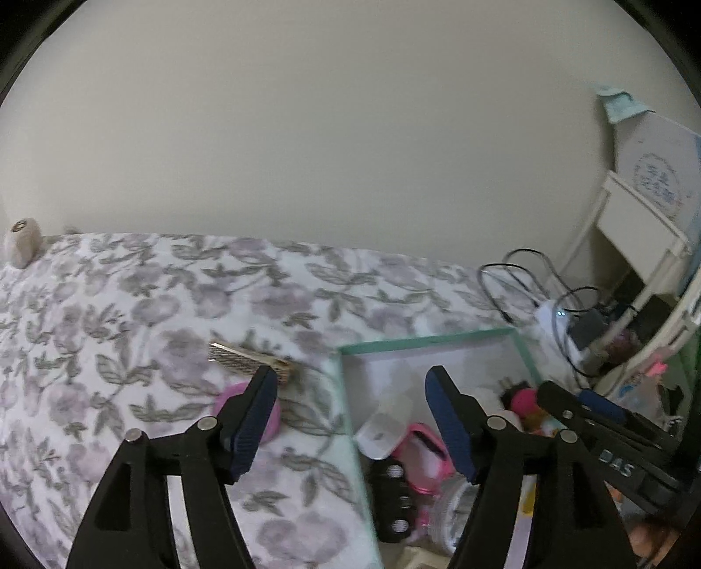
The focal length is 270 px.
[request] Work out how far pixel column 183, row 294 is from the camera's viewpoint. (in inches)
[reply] About 11 in.
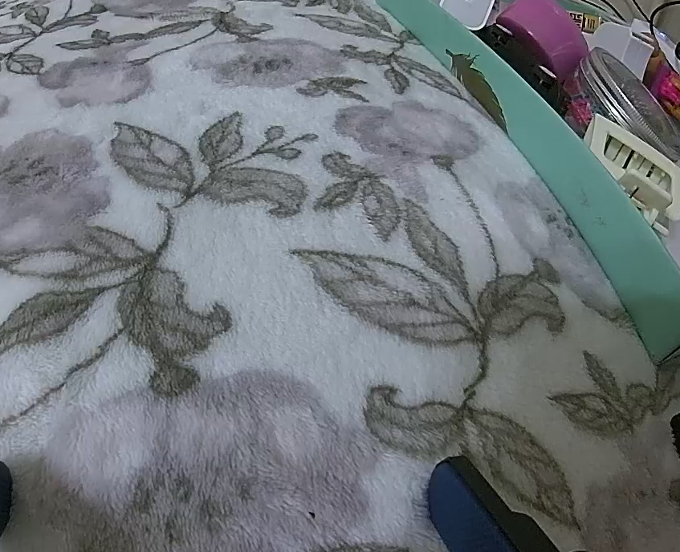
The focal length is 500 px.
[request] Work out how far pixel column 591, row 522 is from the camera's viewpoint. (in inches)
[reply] About 4 in.
